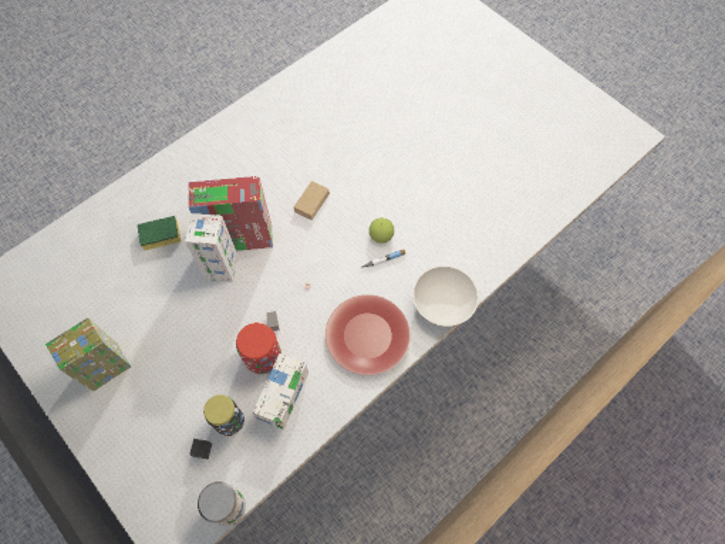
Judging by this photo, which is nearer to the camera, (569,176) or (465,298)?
(465,298)

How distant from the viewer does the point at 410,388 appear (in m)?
2.061

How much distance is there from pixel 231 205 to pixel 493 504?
785mm

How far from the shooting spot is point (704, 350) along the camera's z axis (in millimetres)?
2126

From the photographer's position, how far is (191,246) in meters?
1.300

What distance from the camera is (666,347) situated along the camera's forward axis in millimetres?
2129

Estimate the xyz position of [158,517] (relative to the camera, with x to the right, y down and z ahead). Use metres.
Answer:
(-0.414, 0.499, 1.233)

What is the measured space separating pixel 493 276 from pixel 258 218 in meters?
0.573

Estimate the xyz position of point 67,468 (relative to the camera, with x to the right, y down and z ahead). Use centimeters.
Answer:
(-62.6, 41.6, 128.8)

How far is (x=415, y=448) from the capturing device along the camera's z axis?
197.7 cm

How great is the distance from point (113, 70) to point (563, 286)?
2.078m

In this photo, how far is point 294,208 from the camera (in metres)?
1.518

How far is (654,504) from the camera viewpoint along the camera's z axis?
1909 millimetres

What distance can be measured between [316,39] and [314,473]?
6.097 ft

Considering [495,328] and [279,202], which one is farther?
[495,328]

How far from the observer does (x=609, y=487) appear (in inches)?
75.98

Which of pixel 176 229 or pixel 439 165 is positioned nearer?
pixel 176 229
